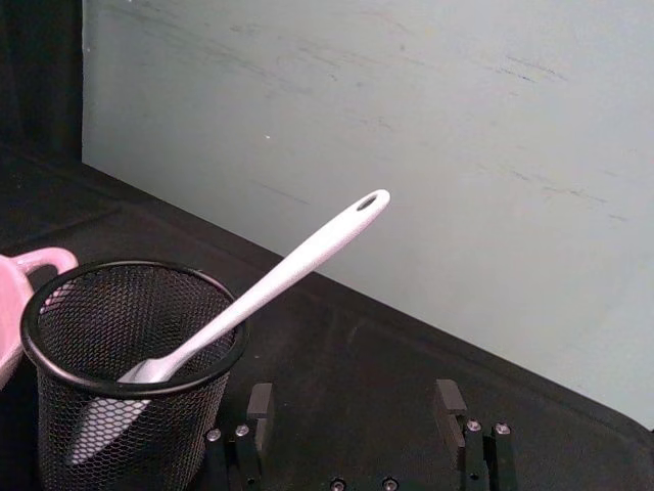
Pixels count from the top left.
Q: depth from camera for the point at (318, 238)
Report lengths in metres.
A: 0.19 m
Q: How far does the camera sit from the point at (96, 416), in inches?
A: 6 in
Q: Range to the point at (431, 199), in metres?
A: 0.69 m
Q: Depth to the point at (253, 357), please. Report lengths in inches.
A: 13 in
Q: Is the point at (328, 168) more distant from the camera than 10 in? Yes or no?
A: Yes
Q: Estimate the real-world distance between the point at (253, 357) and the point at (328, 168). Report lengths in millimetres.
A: 467 mm
